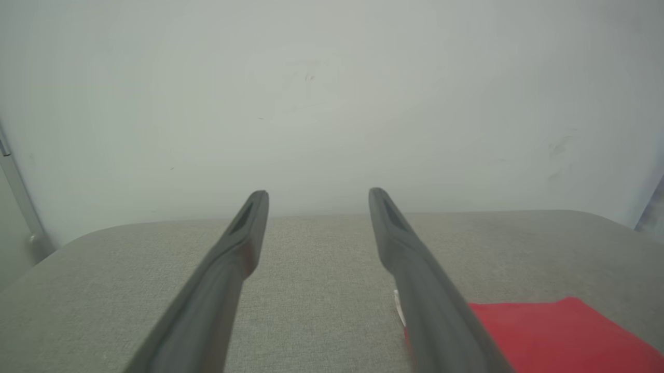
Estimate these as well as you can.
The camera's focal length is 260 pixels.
[request] Judging from the image, how far is point (285, 114) from the garment at (550, 331) (cm)? Use a full sentence.
[reply] The direct distance between point (285, 114) and the garment at (550, 331) works out to 56.3 centimetres.
[request] Judging from the image, how far is point (240, 63) from point (392, 320) (cm)? Use a full sentence.
[reply] The direct distance between point (240, 63) and point (392, 320) works out to 54.2 centimetres.
[request] Judging from the image, how far is point (598, 81) from point (210, 194) (cm)? Use a full sentence.
[reply] The direct distance between point (598, 81) and point (210, 194) works out to 109.1 centimetres.
